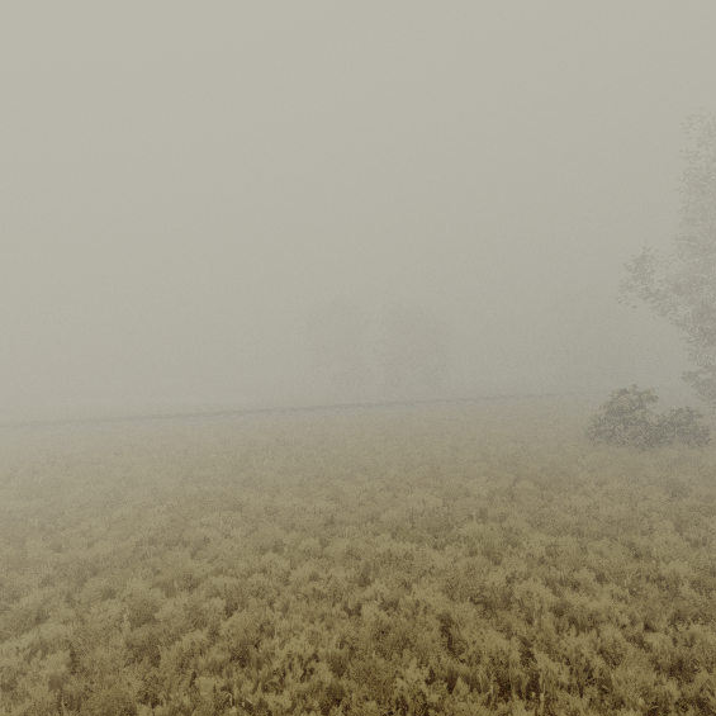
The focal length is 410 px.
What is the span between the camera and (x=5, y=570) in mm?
8946

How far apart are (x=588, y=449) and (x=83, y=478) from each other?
20897 mm

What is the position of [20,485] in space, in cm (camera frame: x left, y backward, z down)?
(1158, -1454, 444)

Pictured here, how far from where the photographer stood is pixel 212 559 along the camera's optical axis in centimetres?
958

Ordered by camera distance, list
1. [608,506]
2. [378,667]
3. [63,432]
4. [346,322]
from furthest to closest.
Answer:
1. [346,322]
2. [63,432]
3. [608,506]
4. [378,667]

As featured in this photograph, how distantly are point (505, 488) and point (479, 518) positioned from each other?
115 inches

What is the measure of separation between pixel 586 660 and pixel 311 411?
2948 centimetres

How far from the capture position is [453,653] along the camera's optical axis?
6442 mm

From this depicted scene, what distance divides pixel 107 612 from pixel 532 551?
8.67 meters

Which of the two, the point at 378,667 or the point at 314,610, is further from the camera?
the point at 314,610

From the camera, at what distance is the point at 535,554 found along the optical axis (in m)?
8.75

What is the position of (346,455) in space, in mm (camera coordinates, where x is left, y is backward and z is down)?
(459, -18096, 4374)

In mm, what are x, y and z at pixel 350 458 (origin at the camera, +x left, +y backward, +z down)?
(297, -18512, 4592)

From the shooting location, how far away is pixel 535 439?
22.2m

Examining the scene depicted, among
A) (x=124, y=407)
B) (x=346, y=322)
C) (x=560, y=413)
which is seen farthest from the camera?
(x=346, y=322)

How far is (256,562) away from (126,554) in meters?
2.92

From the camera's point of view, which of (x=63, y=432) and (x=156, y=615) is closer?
(x=156, y=615)

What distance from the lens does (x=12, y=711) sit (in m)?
5.67

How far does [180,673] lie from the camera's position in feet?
18.8

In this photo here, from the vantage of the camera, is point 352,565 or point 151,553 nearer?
point 352,565

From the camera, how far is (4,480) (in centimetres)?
1506
